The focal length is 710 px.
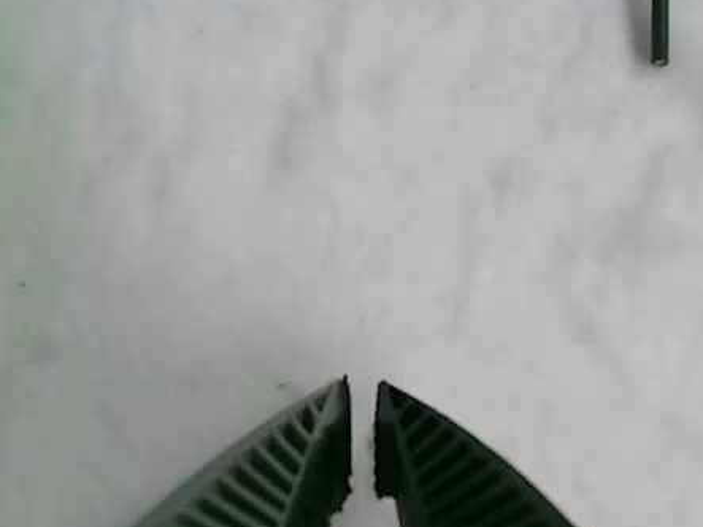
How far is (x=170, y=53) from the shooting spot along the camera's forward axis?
14.8cm

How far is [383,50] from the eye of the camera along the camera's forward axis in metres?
0.144

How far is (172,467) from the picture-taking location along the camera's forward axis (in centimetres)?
13.6

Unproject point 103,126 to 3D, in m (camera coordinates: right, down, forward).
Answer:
(-0.049, -0.027, 0.147)

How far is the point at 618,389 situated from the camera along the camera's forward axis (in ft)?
0.428

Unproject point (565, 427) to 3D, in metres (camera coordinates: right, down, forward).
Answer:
(0.040, 0.030, 0.130)

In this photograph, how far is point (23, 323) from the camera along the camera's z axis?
14.3 centimetres

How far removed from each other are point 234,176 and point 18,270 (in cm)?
4.6

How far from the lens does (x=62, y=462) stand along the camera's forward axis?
0.138 metres

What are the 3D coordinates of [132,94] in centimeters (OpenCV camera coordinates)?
(-4.4, -3.4, 14.8)

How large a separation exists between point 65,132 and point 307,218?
52 mm

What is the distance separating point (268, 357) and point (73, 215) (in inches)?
1.90

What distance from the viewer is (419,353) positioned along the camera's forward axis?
13.5 cm

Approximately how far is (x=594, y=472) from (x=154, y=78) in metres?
0.114

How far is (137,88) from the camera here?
14.8 centimetres

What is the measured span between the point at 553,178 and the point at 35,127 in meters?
0.103

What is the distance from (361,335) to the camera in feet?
0.447

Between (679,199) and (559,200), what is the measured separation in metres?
0.023
